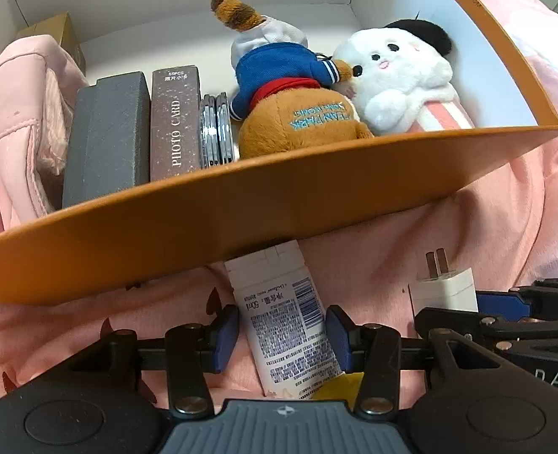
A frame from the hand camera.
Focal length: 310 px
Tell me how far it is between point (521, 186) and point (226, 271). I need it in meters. 0.23m
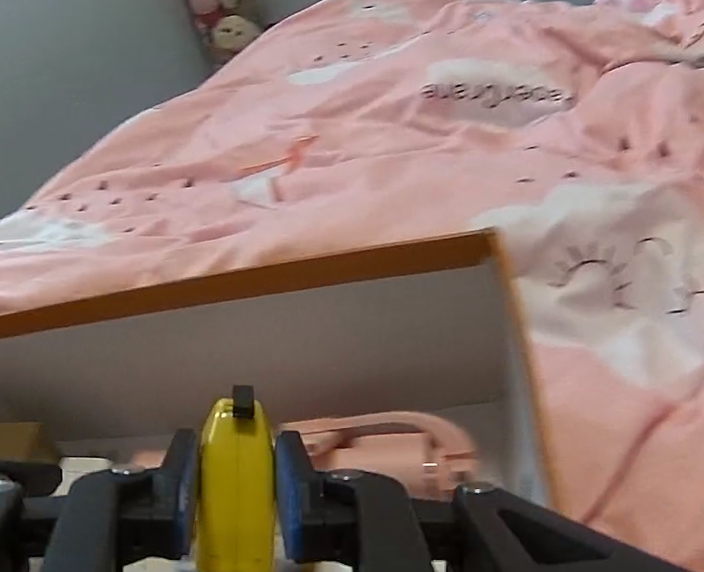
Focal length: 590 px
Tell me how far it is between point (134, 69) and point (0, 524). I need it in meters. 2.08m
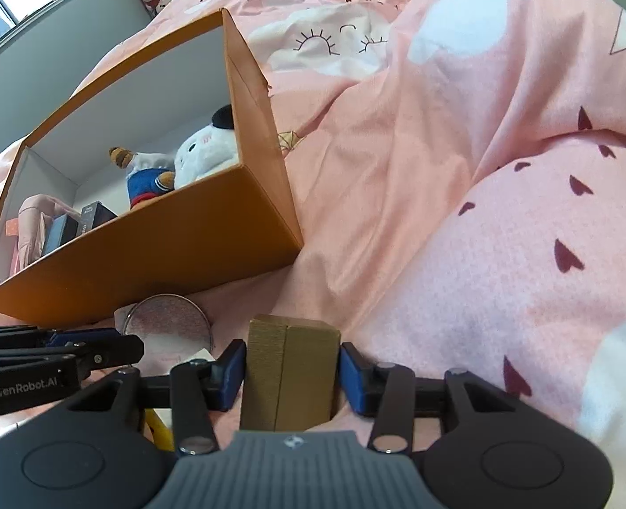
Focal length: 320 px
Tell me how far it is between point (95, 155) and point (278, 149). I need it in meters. 0.26m
